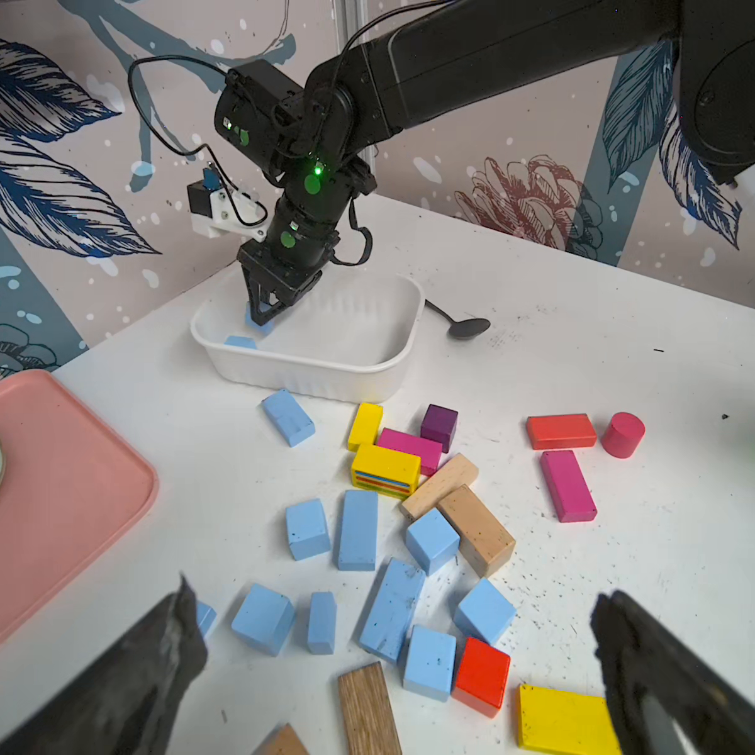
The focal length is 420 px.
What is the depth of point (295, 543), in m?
0.33
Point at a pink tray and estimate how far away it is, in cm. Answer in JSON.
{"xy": [78, 483], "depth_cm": 39.5}
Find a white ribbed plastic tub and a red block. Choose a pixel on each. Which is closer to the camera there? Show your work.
White ribbed plastic tub: pixel (318, 363), depth ≈ 41.4 cm
Red block: pixel (481, 680), depth ≈ 26.5 cm
Comparison: 26.5 < 41.4
Closer: red block
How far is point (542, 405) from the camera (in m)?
0.45
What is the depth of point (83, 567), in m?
0.34
